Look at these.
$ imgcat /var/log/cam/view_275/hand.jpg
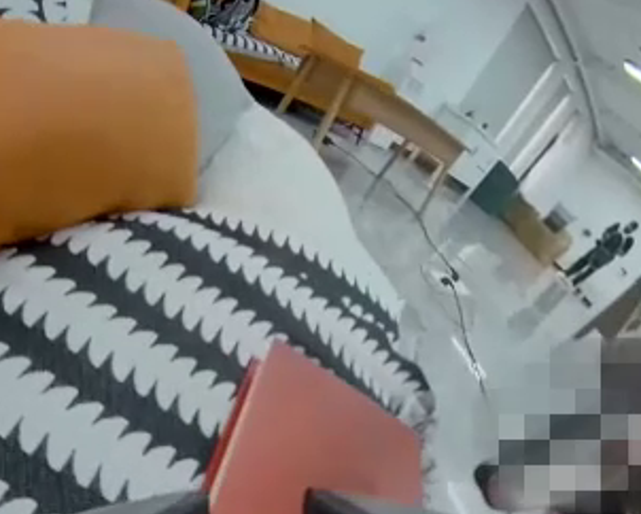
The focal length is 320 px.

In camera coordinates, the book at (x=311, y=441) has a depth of 18 centimeters.
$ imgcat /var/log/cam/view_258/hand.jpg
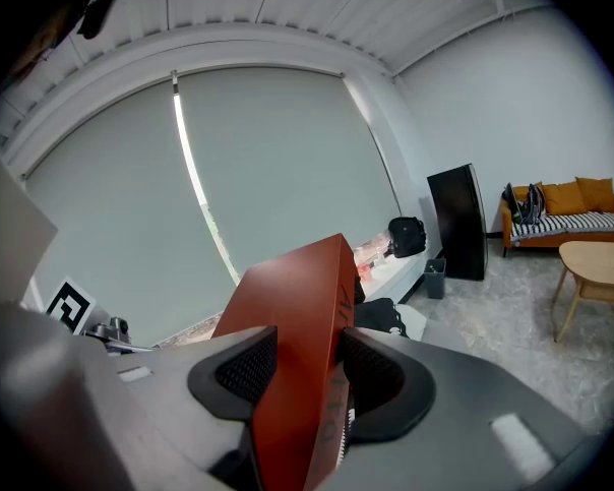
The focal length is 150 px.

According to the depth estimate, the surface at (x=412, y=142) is 143 centimeters from the camera.
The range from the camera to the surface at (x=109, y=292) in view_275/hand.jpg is 19 centimeters.
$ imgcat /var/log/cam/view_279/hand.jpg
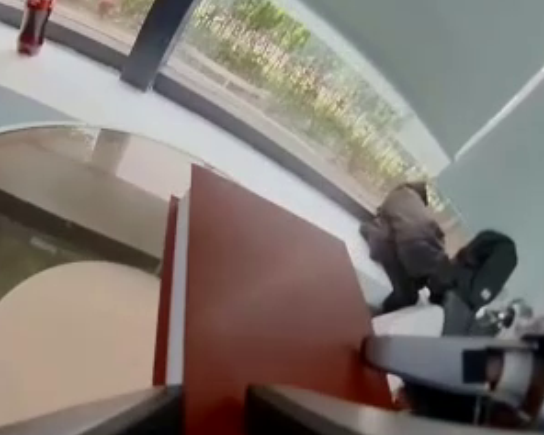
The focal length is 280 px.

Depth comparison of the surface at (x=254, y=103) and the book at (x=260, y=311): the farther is the surface at (x=254, y=103).
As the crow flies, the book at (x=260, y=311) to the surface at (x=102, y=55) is 76 centimeters.
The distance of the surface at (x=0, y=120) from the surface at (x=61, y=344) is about 43 centimeters.
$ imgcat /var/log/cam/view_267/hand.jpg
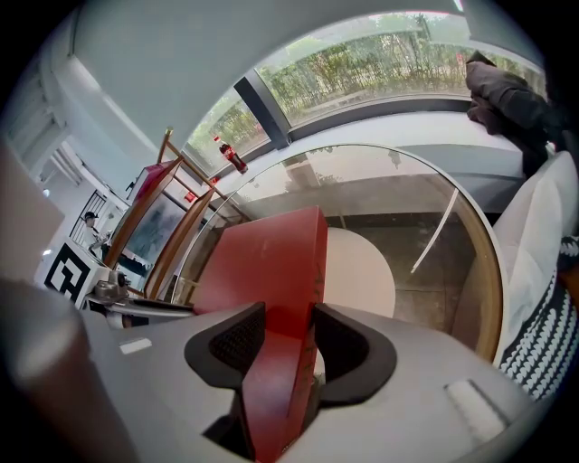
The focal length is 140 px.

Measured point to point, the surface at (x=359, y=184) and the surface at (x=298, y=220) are 23 centimeters apart.
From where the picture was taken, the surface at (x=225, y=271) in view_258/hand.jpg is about 84 centimeters away.
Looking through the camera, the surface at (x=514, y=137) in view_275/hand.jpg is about 467 centimeters away.
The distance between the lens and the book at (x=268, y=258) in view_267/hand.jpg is 14 centimeters.
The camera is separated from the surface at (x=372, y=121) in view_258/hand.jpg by 137 centimeters.
